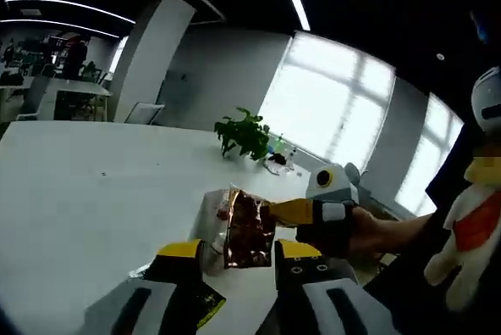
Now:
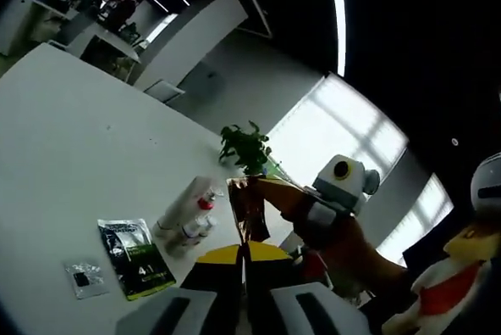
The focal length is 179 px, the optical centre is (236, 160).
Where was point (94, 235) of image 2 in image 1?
hidden
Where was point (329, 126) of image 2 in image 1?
[315, 82]
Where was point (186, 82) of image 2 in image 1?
[163, 94]
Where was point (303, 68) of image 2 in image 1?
[268, 36]
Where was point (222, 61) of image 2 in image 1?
[188, 61]
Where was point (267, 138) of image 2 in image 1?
[260, 117]
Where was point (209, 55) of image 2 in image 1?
[175, 59]
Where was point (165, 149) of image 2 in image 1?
[167, 169]
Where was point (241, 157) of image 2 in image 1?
[243, 145]
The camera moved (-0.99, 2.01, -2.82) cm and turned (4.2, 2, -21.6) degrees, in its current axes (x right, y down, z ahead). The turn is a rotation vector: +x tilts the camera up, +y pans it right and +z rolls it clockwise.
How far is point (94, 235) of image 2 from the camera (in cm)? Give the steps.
Same point in image 1: hidden, so can't triangulate
Estimated depth ≈ 22.4 cm
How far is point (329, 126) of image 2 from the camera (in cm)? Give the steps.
Same point in image 1: (315, 82)
Lens distortion: too large to triangulate
Estimated depth ≈ 241.8 cm
